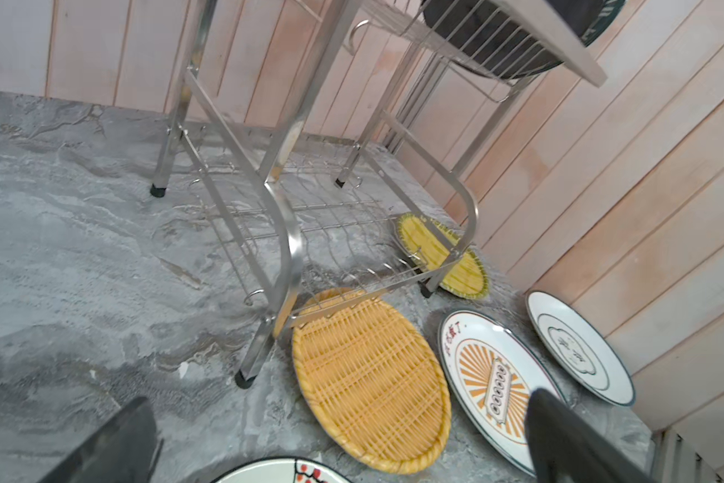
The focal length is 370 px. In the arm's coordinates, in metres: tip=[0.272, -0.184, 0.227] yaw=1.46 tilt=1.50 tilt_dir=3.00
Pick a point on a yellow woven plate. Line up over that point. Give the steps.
Yellow woven plate: pixel (367, 366)
Where the gripper would land: below the picture
Offset right in the picture: about 0.135 m
Offset up in the picture: about 0.194 m
Picture right, in the arm's axes = (cos(yaw), sin(yaw)) = (cos(1.46), sin(1.46)) = (0.111, 0.994)
Picture up, in the arm's axes = (-sin(yaw), cos(yaw)) = (-0.994, 0.111)
Move = offset right * picture right + offset up * picture up = 0.135 * (0.111, 0.994) + 0.194 * (-0.994, 0.111) = (-0.178, 0.156) m
Target = tip + move = (0.272, -0.184) + (-0.178, 0.156) = (0.094, -0.028) m
Distance to move = sqrt((-0.178)^2 + 0.156^2) = 0.237 m
Already lined up (within 0.02 m)? 0.237 >= 0.02, so no
